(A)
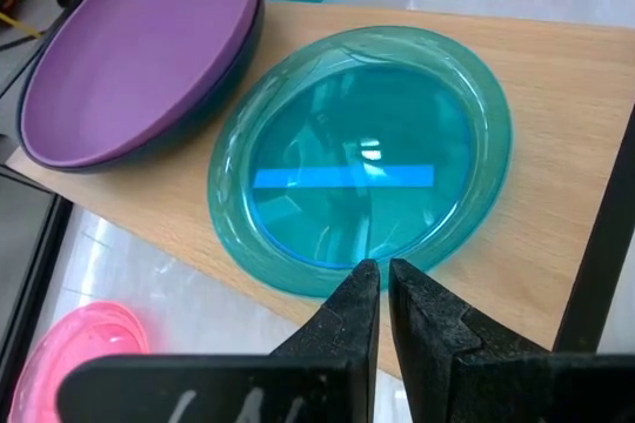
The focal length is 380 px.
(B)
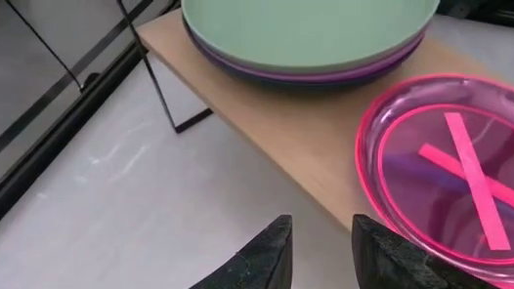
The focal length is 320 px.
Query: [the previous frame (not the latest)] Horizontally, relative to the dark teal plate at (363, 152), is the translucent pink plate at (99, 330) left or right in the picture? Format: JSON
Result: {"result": "left"}
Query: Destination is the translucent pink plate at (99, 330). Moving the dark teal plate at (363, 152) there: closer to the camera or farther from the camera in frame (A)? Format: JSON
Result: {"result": "farther"}
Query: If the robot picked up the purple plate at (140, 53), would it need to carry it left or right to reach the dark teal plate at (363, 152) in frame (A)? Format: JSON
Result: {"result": "right"}
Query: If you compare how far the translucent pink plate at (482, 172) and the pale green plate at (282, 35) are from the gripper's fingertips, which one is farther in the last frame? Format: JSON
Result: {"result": "pale green plate"}
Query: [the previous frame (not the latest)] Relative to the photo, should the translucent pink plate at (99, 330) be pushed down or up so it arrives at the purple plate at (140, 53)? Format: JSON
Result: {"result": "up"}
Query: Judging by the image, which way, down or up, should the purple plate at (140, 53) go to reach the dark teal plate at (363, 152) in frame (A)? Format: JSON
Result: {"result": "down"}
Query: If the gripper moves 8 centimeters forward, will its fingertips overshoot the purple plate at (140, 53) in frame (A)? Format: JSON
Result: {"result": false}
